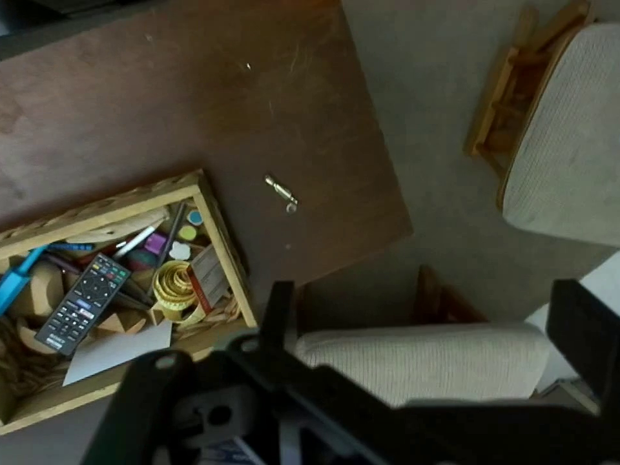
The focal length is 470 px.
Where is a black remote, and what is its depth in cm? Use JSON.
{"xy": [81, 303], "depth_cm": 59.7}
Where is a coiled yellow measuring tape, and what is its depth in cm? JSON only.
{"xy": [172, 283], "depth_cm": 61.7}
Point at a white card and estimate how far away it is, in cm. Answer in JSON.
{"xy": [117, 352], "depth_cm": 59.5}
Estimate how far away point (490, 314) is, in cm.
142.9
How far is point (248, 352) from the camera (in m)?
0.11
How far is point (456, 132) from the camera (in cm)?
123.9
